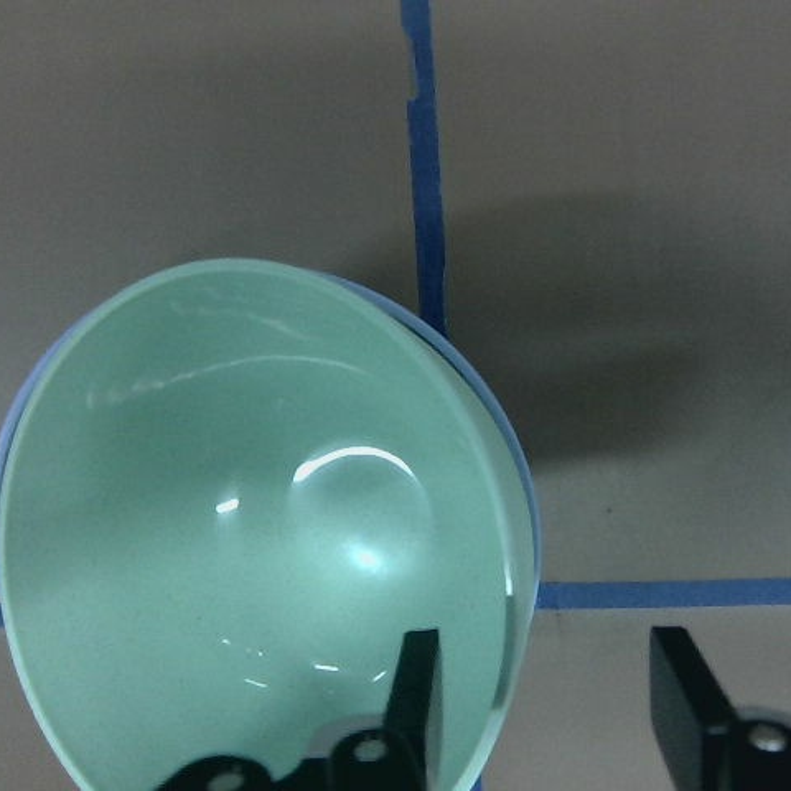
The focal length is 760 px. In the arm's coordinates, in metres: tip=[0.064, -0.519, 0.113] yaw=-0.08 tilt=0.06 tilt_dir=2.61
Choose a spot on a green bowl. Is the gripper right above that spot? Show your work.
Green bowl: at (251, 526)
Going straight down, the gripper lands at: (539, 530)
Offset right in the picture ≈ -0.098 m
Offset up in the picture ≈ 0.007 m
Picture right, in the arm's axes = (cos(yaw), sin(yaw)) = (cos(-0.08), sin(-0.08)) = (0.997, -0.080)
Picture up, in the arm's axes = (-sin(yaw), cos(yaw)) = (0.080, 0.997)
Move = offset right · picture right + offset up · picture up = -0.098 · (0.997, -0.080) + 0.007 · (0.080, 0.997) = (-0.097, 0.015) m
Goal = tip + move = (0.064, -0.519) + (-0.097, 0.015) = (-0.033, -0.504) m
Distance to move = √((-0.097)² + 0.015²) = 0.098 m
Lined up (within 0.02 m)? 0.098 ≥ 0.02, so no
